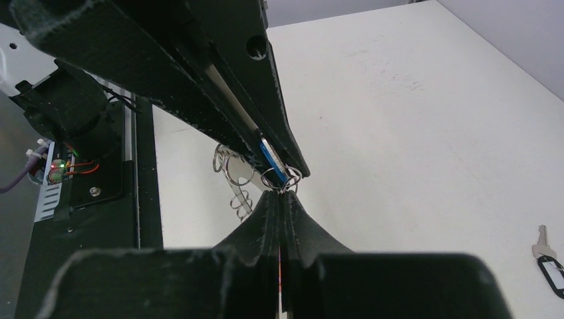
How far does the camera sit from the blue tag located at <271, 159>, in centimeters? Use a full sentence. The blue tag located at <271, 159> has a depth from the camera of 13.0 cm.
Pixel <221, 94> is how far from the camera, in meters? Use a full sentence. The distance between the lens and pixel <221, 94> is 0.106 m.
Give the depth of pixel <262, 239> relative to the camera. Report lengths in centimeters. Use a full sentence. Measured from the camera, pixel <262, 239> is 8.4 cm away.
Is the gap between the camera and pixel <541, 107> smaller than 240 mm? nope
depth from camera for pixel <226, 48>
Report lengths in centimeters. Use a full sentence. The camera is separated from pixel <226, 48> by 9.1 cm.
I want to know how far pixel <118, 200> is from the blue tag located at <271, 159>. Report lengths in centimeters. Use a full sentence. Going straight from pixel <118, 200> to the blue tag located at <271, 159> covers 35.6 cm.
